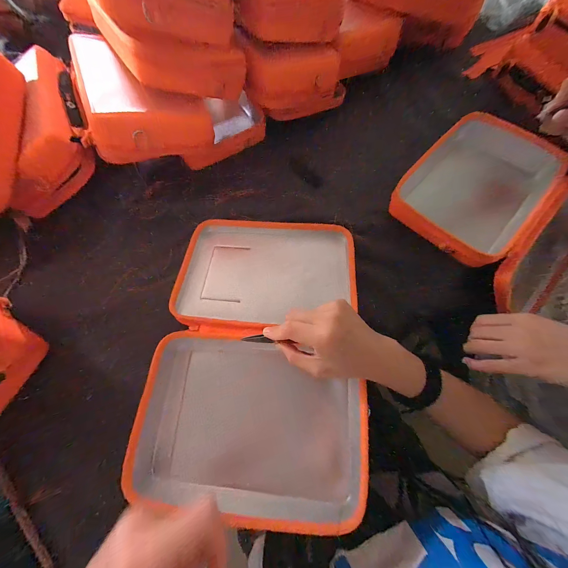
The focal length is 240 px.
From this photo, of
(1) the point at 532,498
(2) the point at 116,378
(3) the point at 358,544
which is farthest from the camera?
(2) the point at 116,378

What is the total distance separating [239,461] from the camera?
1.156 feet

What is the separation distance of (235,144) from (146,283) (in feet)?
1.03

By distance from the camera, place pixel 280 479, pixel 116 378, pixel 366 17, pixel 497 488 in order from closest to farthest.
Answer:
pixel 497 488, pixel 280 479, pixel 116 378, pixel 366 17

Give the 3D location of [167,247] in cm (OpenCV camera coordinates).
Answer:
(-22.7, -7.2, 47.9)

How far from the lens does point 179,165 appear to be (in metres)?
0.47

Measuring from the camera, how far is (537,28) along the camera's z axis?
442 mm

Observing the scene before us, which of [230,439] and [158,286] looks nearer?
[230,439]

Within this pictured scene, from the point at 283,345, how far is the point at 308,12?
21.32 inches

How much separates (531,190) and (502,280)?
19.2cm

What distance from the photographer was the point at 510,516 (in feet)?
0.77

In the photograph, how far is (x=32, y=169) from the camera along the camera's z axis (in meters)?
0.38

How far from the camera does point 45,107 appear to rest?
0.39 m

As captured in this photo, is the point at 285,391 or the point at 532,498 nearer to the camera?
the point at 532,498

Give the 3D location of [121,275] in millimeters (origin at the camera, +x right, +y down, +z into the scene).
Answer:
(-294, -15, 442)

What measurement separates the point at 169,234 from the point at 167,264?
0.06 meters

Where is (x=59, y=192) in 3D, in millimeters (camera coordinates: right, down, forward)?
(-378, -154, 411)

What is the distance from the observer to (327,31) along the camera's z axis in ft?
1.41

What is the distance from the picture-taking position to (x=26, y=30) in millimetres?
644

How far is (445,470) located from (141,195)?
2.062 ft

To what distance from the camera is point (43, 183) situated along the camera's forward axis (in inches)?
15.60

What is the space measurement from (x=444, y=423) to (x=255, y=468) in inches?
10.32

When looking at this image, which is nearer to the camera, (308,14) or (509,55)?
(308,14)
